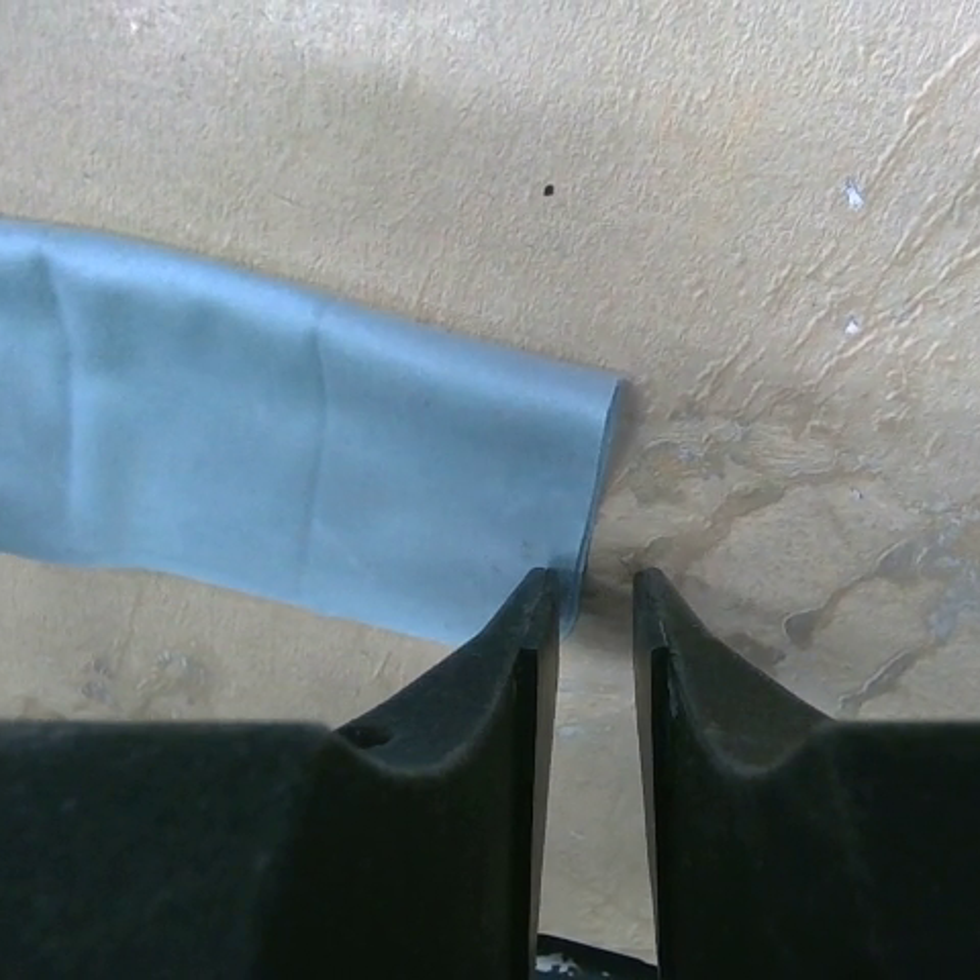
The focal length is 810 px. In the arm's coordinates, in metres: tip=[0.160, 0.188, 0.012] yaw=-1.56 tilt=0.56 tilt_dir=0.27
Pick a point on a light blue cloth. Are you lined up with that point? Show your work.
Light blue cloth: pixel (150, 407)
Where the gripper would land: (599, 575)
Offset right in the picture ≈ -0.083 m
Offset up in the picture ≈ 0.033 m
Picture right, in the arm's axes = (cos(yaw), sin(yaw)) = (cos(-1.56), sin(-1.56)) = (0.011, -1.000)
Picture up, in the arm's axes = (-sin(yaw), cos(yaw)) = (1.000, 0.011)
Move = offset right × picture right + offset up × picture up = -0.083 × (0.011, -1.000) + 0.033 × (1.000, 0.011) = (0.032, 0.083) m
Target = tip + move = (0.160, 0.188) + (0.032, 0.083) = (0.192, 0.271) m
Distance to move = √(0.032² + 0.083²) = 0.089 m
Lined up (within 0.02 m)? 0.089 ≥ 0.02, so no
